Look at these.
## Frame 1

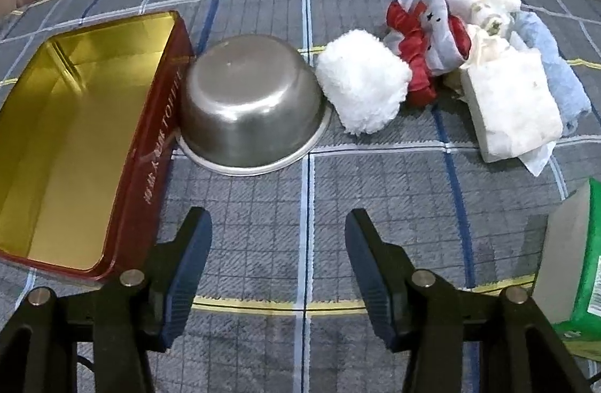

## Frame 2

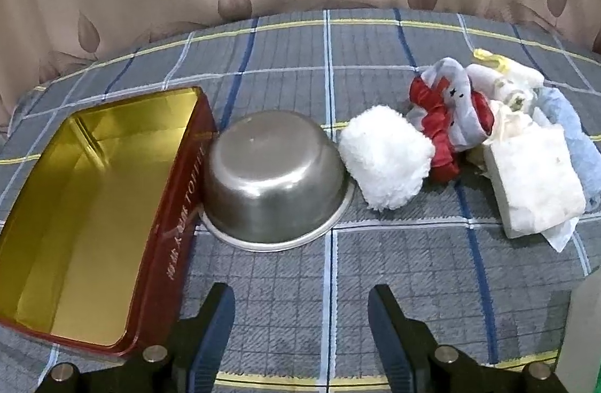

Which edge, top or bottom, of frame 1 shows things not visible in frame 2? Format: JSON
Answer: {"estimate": "bottom"}
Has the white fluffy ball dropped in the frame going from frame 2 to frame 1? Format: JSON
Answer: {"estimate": "no"}
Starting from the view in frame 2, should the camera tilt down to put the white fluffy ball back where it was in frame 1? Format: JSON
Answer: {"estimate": "yes"}
